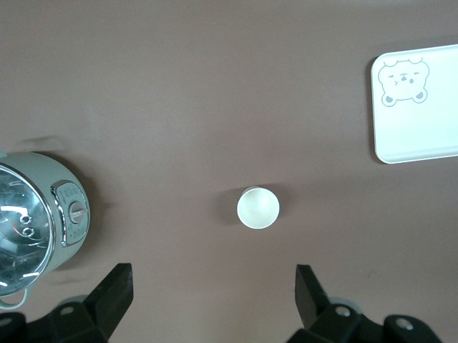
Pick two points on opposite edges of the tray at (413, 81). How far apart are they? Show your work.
Actual span ≈ 22.1 cm
Edges: (413, 50), (420, 159)
Apparent span = sqrt((420 - 413)^2 + (159 - 50)^2) = 109 px
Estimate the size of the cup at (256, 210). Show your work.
Actual span ≈ 7.9 cm
Edges: (249, 227), (267, 189)
Apparent span = sqrt((267 - 249)^2 + (227 - 189)^2) = 42 px
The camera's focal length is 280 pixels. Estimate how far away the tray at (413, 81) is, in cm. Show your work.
Distance = focal length * actual span / apparent span = 280 * 22.1 / 109 = 56.8 cm
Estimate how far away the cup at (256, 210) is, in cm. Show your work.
Distance = focal length * actual span / apparent span = 280 * 7.9 / 42 = 52.7 cm
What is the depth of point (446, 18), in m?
0.544
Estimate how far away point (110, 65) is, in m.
0.555
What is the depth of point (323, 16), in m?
0.543
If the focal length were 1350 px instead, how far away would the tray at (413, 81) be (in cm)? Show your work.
Distance = focal length * actual span / apparent span = 1350 * 22.1 / 109 = 273.7 cm
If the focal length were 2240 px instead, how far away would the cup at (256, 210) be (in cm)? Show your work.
Distance = focal length * actual span / apparent span = 2240 * 7.9 / 42 = 421.3 cm
